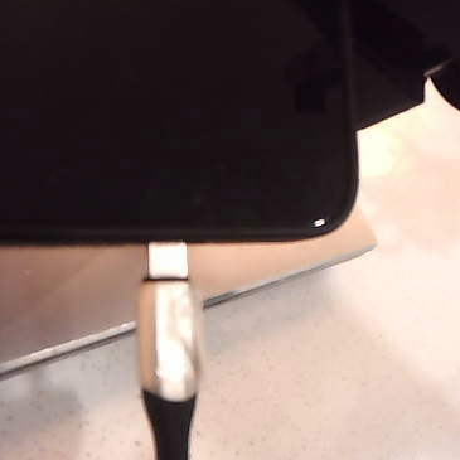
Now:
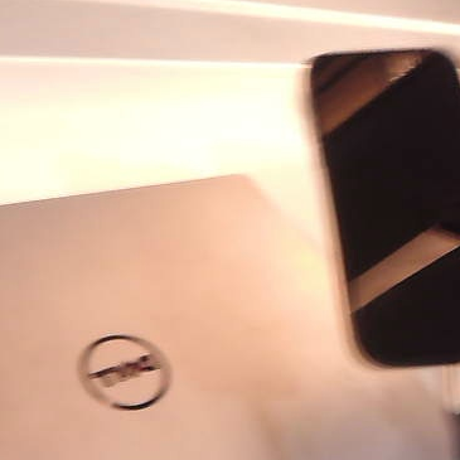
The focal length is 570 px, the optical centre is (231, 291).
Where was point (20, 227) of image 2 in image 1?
out of view
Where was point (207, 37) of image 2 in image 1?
out of view
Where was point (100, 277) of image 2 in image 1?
out of view
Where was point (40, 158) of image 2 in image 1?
out of view
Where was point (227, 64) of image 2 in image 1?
out of view
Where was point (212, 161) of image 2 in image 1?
out of view
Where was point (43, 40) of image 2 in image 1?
out of view
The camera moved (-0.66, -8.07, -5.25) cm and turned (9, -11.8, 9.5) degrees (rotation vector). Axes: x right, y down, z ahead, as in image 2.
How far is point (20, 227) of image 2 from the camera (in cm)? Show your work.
Same point in image 1: out of view, so can't triangulate
Depth ~ 29.4 cm
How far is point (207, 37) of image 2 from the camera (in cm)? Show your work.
Same point in image 1: out of view, so can't triangulate
Depth ~ 50.6 cm
